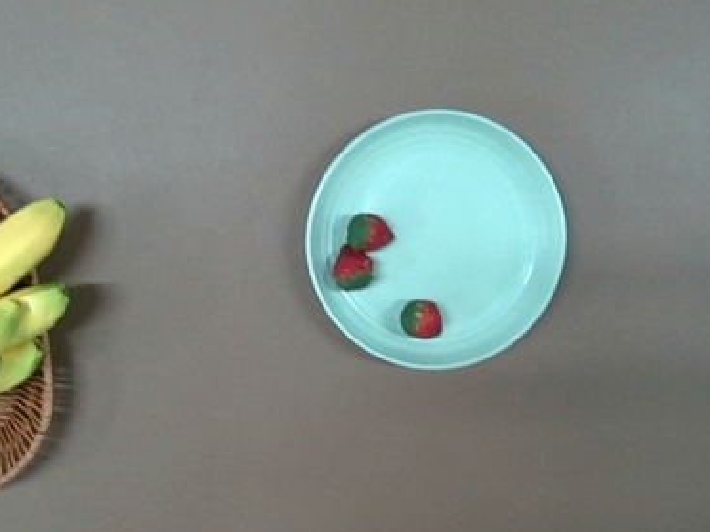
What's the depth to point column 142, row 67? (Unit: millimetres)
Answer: Depth: 579 mm.
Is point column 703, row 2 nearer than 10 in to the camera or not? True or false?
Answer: False.
